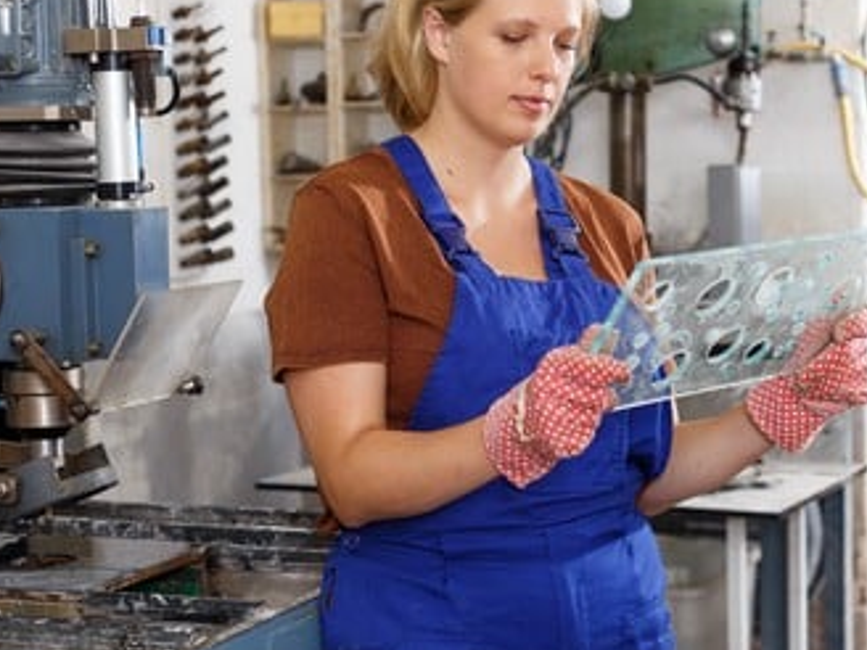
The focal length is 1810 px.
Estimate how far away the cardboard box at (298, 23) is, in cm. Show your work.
Edges: (265, 20), (324, 20)
Physical span: about 9.9 cm
Span in the image = 324 - 265 = 59 px
Depth = focal length * physical span / span in the image = 1810 * 9.9 / 59 = 303.7 cm
